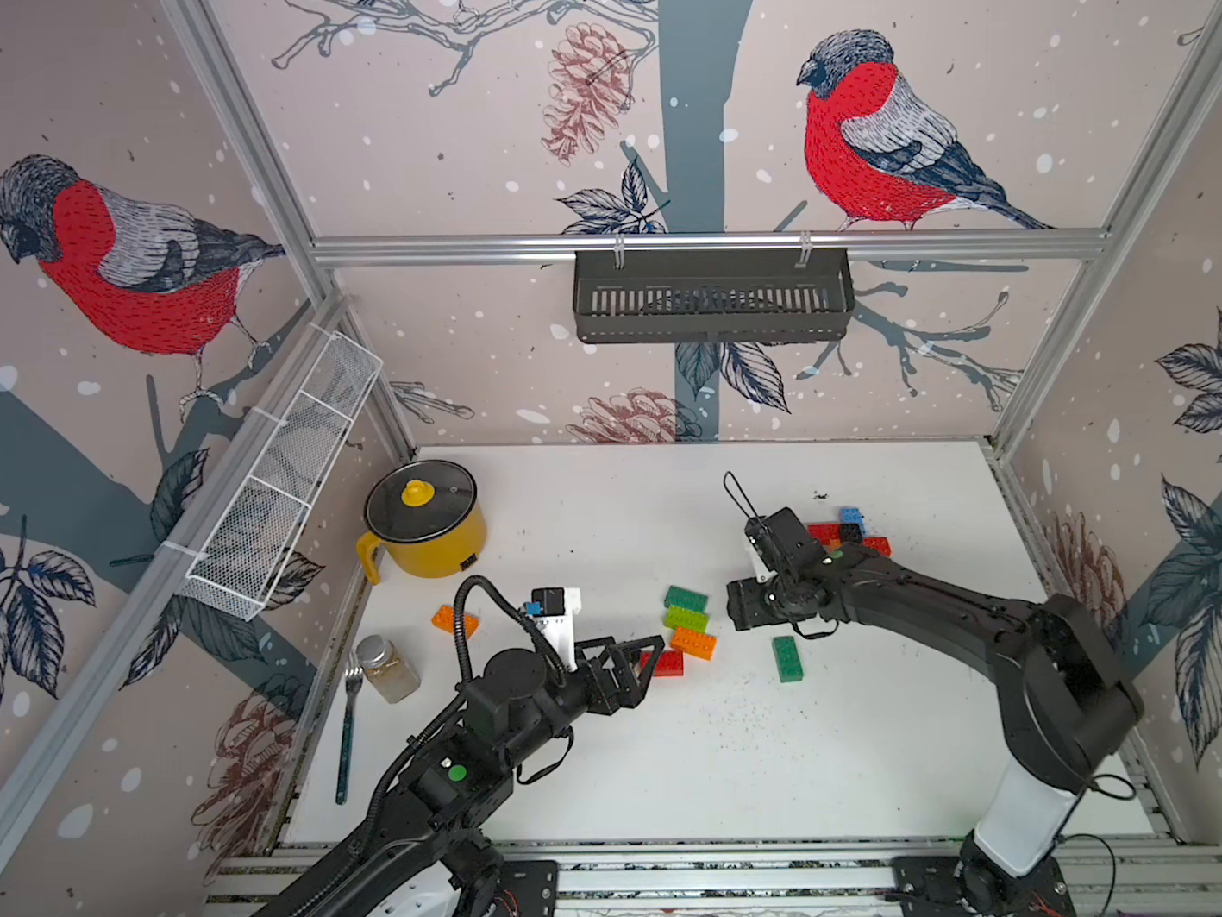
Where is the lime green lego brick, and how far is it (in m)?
(686, 619), 0.968 m
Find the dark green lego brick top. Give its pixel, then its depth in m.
(674, 595), 1.002 m
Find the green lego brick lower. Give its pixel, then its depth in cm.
(786, 656), 93.3 cm
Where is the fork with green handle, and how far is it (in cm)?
(353, 678), 92.7 cm
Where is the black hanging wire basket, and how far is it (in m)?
(654, 296), 1.077 m
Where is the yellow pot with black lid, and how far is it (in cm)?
(423, 517), 99.6 cm
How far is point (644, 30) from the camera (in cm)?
77.0
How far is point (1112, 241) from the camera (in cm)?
92.0
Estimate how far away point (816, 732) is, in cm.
88.1
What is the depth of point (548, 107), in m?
0.828
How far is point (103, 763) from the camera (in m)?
0.627
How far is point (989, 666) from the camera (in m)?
0.489
